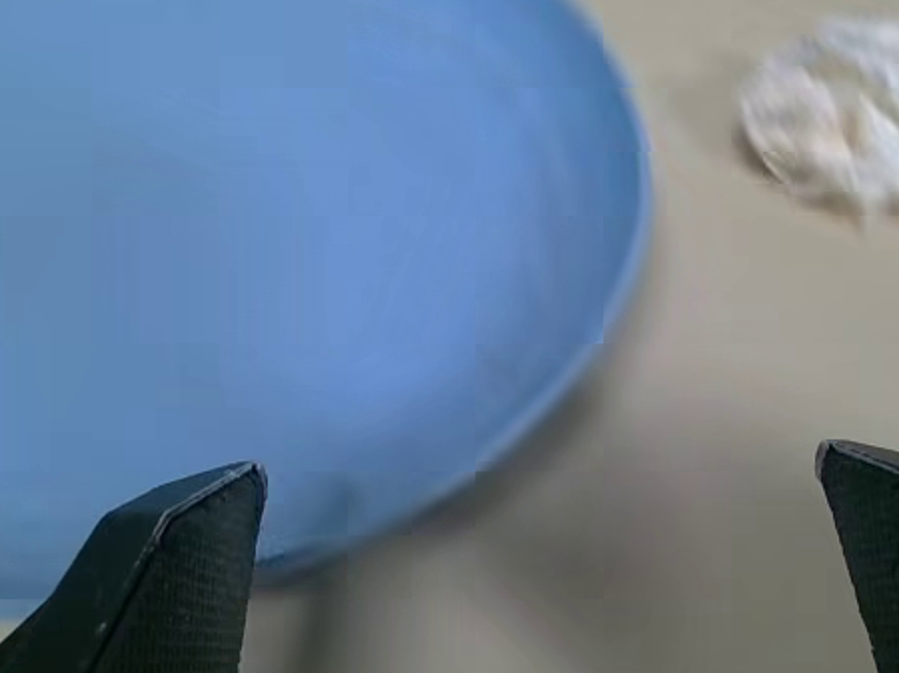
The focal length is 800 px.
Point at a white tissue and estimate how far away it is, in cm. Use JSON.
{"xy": [850, 120], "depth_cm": 18.5}
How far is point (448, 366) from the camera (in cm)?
14.1
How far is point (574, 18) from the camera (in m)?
0.19
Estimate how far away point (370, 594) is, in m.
0.12
